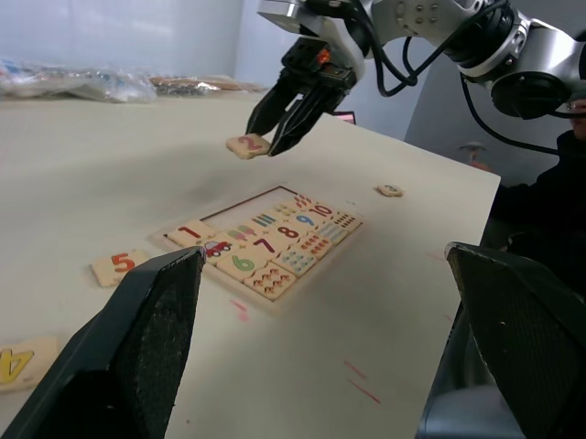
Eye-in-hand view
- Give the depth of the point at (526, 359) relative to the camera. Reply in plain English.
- I'd estimate 2.7in.
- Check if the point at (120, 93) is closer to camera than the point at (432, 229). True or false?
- false
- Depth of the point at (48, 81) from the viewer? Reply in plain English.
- Looks like 20.6in.
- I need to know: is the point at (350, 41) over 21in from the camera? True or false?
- false
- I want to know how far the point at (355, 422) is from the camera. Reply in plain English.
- Looks like 7.5in.
